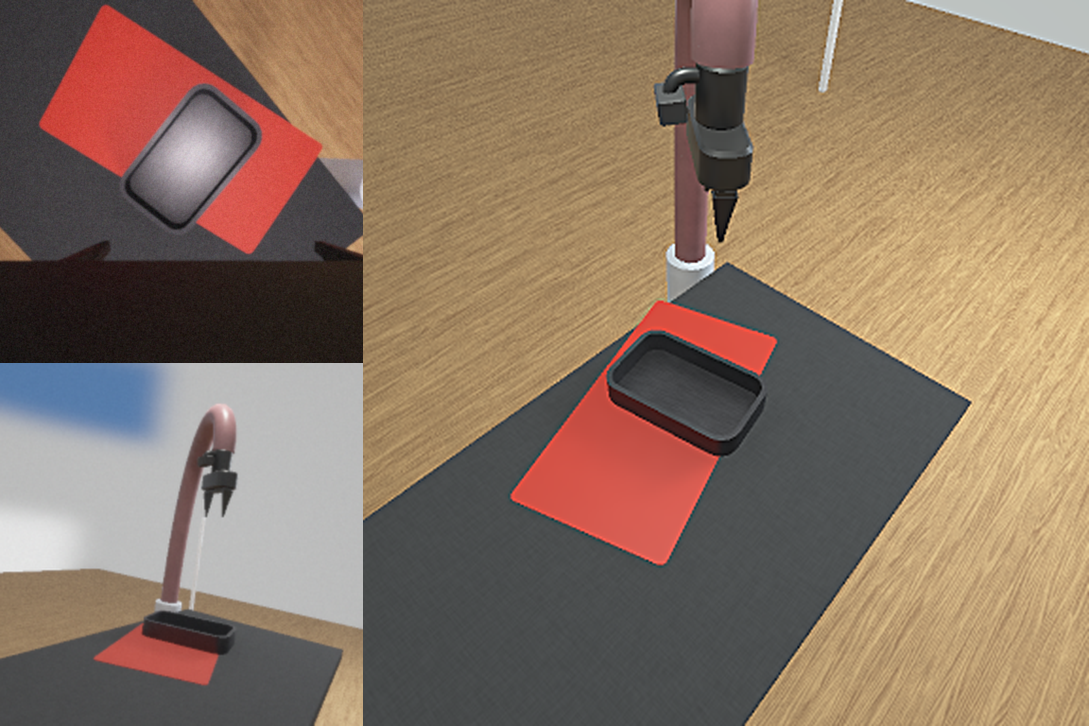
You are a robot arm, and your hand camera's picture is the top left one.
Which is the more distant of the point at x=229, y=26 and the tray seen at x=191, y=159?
the point at x=229, y=26

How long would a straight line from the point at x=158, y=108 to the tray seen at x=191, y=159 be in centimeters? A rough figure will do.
around 10 cm

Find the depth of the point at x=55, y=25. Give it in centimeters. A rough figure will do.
around 42 cm

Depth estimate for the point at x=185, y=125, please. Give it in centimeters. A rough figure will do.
around 42 cm

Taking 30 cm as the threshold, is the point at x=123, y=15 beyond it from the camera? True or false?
true

